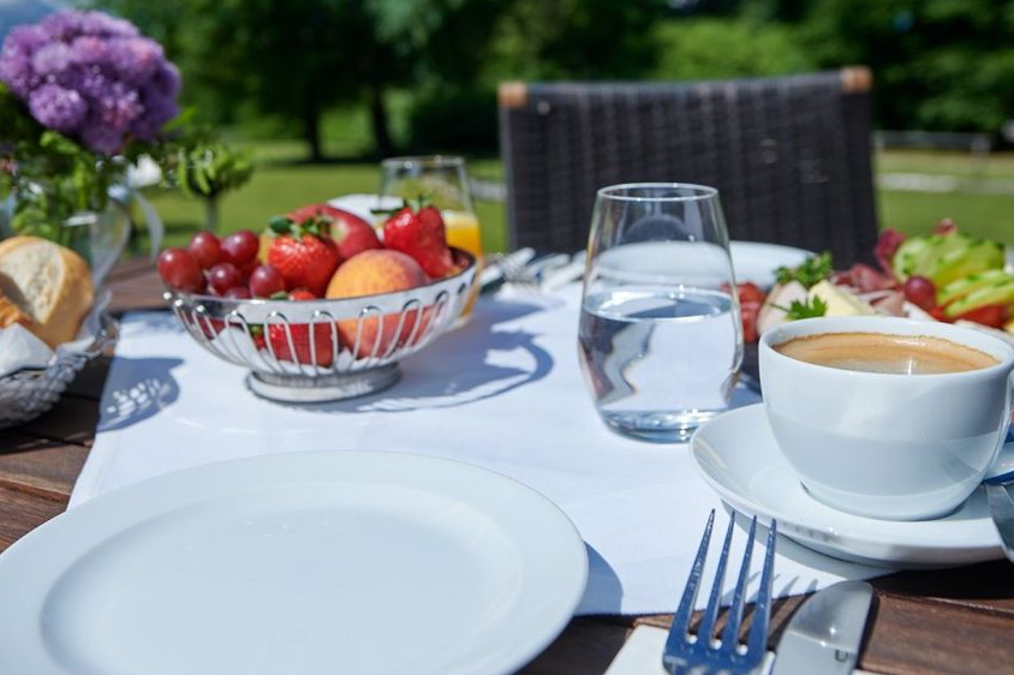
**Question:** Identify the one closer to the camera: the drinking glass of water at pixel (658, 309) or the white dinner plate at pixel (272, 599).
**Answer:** the white dinner plate

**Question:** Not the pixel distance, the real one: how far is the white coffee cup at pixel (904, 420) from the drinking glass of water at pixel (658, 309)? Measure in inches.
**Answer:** ~6.5 inches

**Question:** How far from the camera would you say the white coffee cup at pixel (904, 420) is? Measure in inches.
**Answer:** ~14.9 inches

